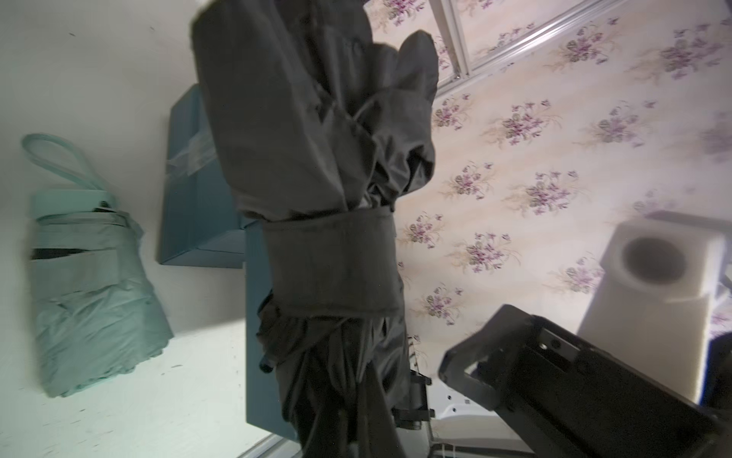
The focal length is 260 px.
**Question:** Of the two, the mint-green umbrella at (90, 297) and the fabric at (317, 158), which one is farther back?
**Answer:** mint-green umbrella

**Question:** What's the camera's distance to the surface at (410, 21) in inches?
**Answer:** 26.6

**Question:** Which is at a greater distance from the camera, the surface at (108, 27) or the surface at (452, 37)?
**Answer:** surface at (452, 37)

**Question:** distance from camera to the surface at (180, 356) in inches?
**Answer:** 11.7

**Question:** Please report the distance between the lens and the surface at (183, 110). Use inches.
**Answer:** 12.8

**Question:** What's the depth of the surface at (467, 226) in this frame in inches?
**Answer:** 33.0

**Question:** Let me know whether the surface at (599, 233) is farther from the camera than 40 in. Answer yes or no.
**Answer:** No.

